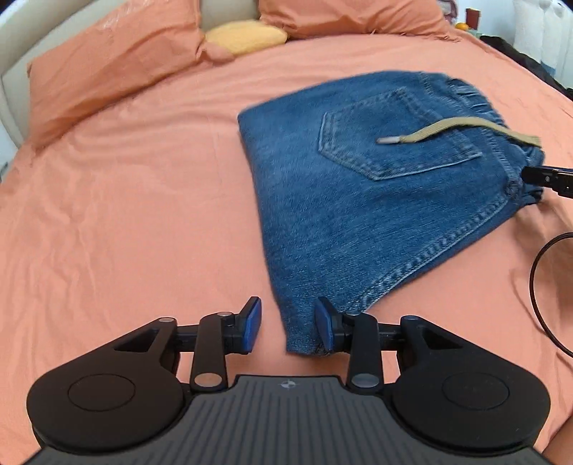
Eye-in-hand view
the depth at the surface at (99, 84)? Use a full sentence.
The surface at (99, 84) lies at roughly 51.6 cm from the camera.

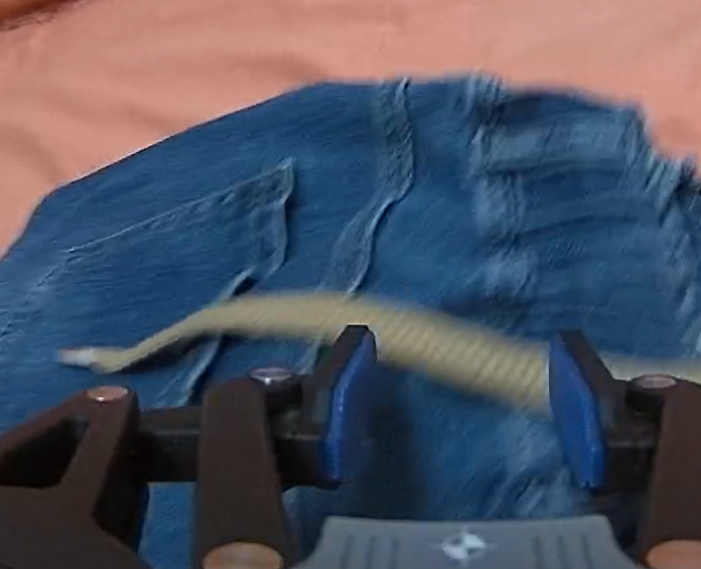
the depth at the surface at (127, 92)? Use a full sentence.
The surface at (127, 92) lies at roughly 51.2 cm from the camera.

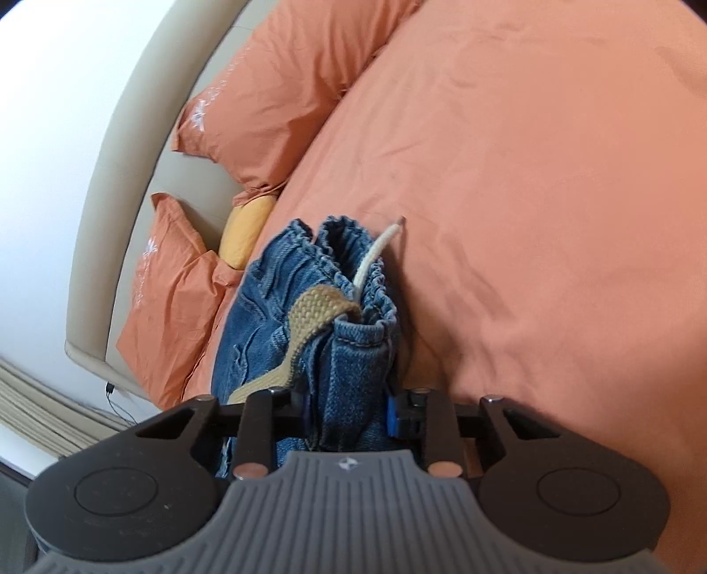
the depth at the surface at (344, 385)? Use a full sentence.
The surface at (344, 385) lies at roughly 10.9 cm from the camera.

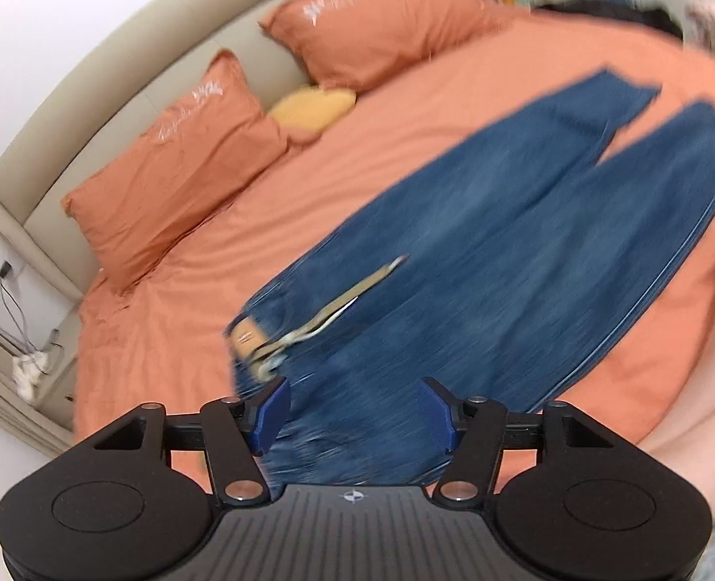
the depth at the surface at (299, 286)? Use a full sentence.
The surface at (299, 286) lies at roughly 51.1 cm from the camera.

